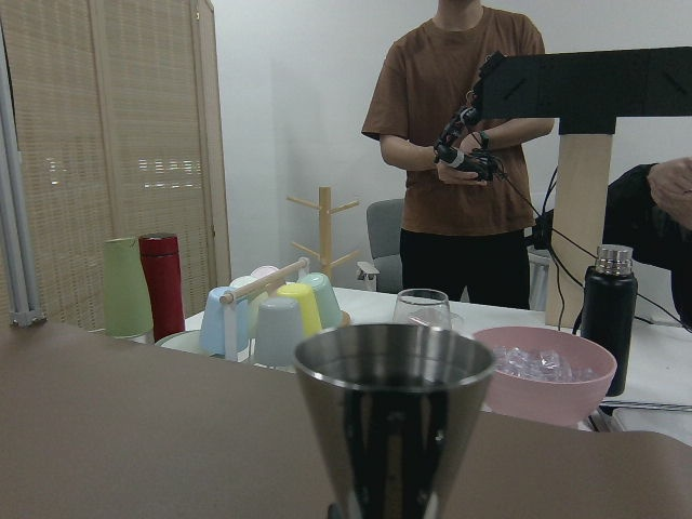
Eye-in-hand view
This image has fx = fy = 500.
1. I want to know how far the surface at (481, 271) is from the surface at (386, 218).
73.1 centimeters.
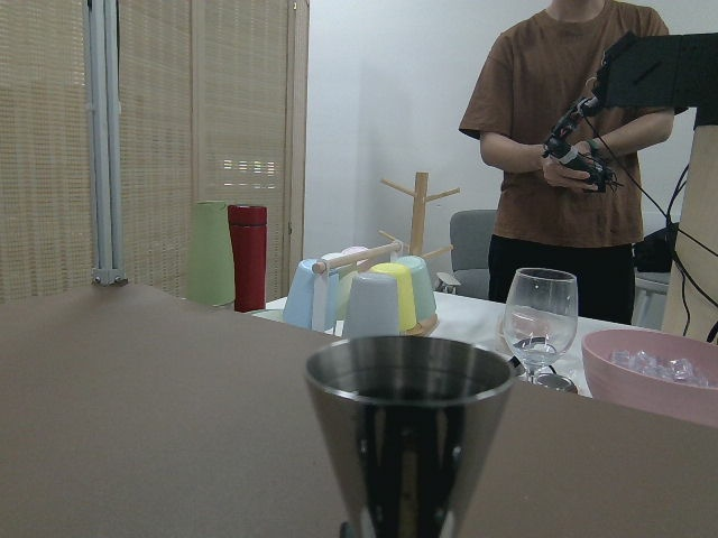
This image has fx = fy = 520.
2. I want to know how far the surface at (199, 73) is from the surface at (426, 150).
127.8 centimeters.
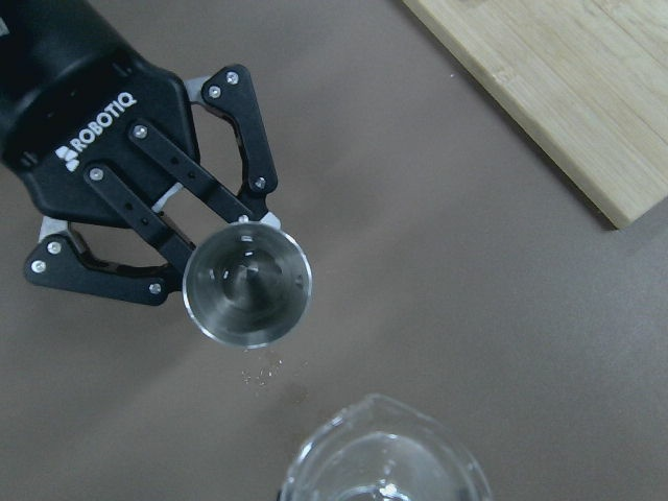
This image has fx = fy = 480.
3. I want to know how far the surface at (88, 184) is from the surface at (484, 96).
31.4 centimeters.
